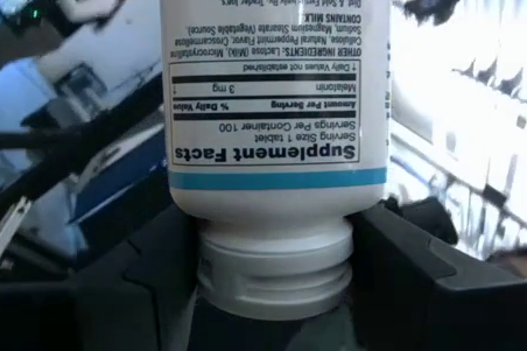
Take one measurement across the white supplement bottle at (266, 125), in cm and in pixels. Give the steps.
True span: about 4.6 cm
Edge pixels: (167, 125), (387, 125)
Apparent span = 387 - 167 = 220 px
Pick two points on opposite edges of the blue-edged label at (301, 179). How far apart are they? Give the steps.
True span: about 4.6 cm
Edge pixels: (169, 181), (386, 178)
Apparent span = sqrt((386 - 169)^2 + (181 - 178)^2) = 217 px
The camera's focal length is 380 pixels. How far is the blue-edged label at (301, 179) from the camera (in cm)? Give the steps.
Depth = focal length * true span / apparent span = 380 * 4.6 / 217 = 8.1 cm
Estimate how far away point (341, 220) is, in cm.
8.3
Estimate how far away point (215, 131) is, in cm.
7.5
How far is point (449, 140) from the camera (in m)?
3.110
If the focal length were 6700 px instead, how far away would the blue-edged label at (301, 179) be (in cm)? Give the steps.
Depth = focal length * true span / apparent span = 6700 * 4.6 / 217 = 142.0 cm
